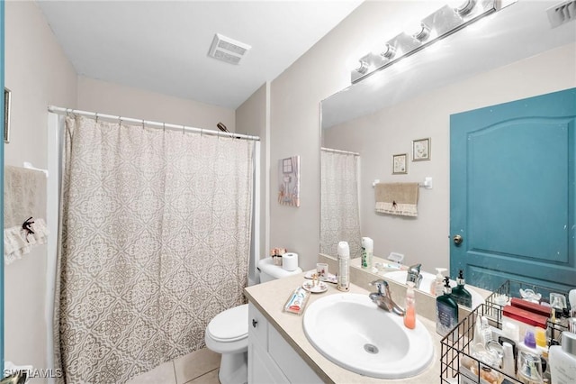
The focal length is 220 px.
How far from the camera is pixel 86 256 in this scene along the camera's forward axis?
1.43 metres

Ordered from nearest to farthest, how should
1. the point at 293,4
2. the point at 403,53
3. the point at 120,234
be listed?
the point at 403,53
the point at 293,4
the point at 120,234

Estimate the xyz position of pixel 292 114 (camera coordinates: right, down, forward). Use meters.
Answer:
(0.04, -0.61, 1.72)

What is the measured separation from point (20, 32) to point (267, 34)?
1.23 meters

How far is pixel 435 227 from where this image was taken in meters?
0.89

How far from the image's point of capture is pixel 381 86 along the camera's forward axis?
1.11 metres

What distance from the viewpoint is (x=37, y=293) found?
123cm

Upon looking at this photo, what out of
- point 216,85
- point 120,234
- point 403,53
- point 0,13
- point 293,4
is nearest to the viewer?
point 0,13

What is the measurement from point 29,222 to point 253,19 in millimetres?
1545

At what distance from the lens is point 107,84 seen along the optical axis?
6.64 feet

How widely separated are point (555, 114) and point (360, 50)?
893 millimetres

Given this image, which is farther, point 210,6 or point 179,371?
point 179,371

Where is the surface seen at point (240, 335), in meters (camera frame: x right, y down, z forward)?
(-0.30, 0.91, 1.37)

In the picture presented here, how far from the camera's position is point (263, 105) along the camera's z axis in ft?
6.82

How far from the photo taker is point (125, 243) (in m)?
1.56

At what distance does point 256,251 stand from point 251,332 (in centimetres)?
110

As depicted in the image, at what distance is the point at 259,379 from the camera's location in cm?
98

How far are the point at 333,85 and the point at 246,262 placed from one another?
167cm

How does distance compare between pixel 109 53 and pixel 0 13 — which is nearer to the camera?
pixel 0 13

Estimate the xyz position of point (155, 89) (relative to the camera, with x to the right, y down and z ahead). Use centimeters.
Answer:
(-133, -102, 218)

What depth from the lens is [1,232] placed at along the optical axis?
686 millimetres

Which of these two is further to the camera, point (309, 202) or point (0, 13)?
point (309, 202)

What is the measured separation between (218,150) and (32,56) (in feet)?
3.69
